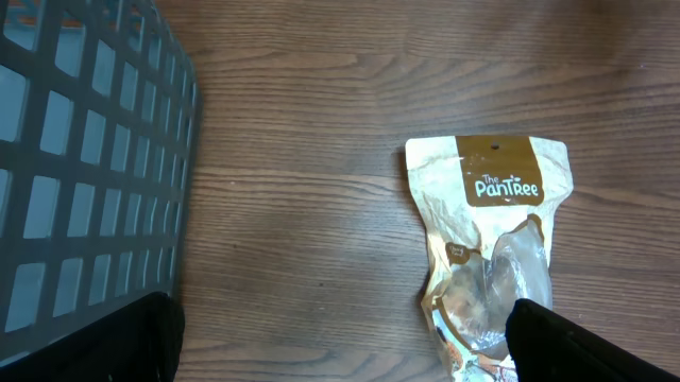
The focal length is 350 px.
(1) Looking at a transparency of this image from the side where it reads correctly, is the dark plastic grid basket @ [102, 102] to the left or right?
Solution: left
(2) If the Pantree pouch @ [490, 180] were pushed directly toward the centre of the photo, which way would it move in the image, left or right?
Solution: left
